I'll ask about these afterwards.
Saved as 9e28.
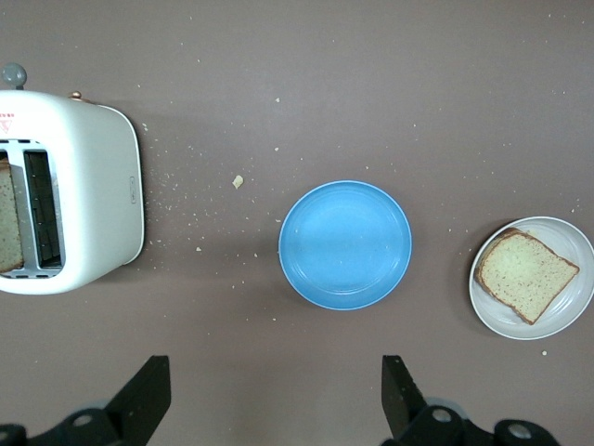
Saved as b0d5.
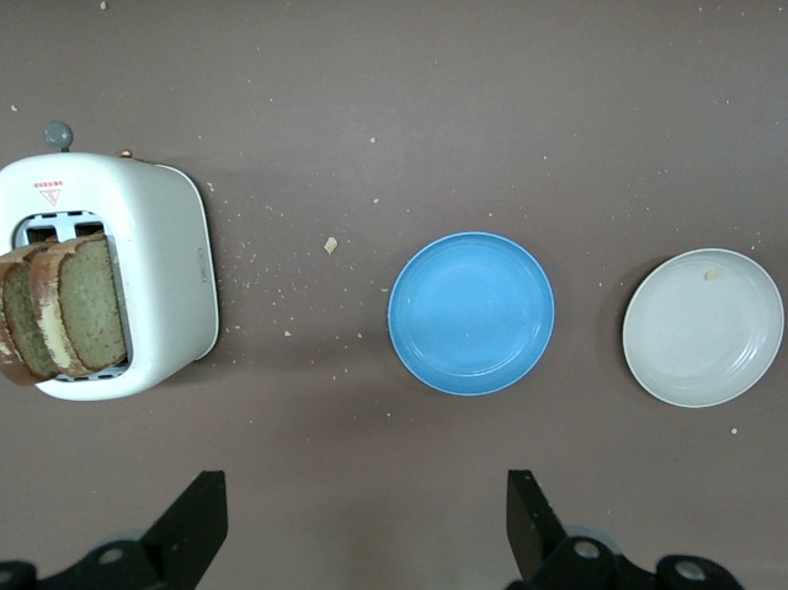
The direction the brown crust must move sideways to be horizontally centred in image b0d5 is right.
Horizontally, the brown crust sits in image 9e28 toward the right.
